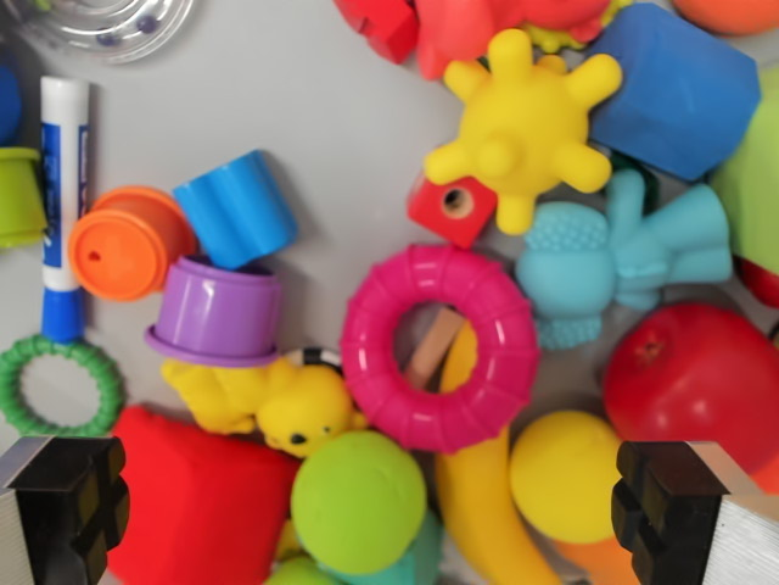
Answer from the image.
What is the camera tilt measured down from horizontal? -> 72 deg.
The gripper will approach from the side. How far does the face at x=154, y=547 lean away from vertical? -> 55 deg.
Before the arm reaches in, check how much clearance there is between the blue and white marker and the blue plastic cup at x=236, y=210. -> 47 millimetres.
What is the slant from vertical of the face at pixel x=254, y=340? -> 40 deg.
